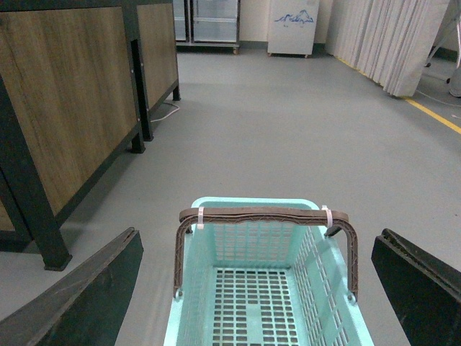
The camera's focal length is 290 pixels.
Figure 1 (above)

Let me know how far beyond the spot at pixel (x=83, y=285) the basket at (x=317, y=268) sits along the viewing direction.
0.493 m
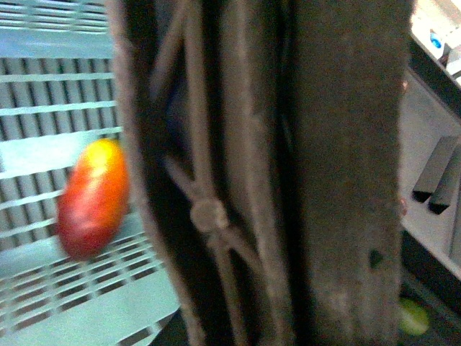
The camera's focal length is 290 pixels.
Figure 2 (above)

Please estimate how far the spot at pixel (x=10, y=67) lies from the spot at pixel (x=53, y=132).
0.060 m
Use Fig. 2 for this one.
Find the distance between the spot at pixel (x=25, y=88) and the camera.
0.248 m
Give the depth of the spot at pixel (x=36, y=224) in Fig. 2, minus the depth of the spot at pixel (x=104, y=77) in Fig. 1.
-0.669 m
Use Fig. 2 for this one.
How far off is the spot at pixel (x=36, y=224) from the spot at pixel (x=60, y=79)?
0.135 m
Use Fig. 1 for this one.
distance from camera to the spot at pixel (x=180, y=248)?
0.428 m
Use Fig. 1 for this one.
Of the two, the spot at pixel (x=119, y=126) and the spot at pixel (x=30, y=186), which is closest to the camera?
The spot at pixel (x=30, y=186)
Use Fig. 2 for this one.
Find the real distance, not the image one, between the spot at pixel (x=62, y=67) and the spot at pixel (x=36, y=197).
0.121 m
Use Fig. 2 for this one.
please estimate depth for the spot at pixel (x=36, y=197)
0.261 m
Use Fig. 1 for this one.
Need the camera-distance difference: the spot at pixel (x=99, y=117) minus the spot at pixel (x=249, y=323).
0.298 m
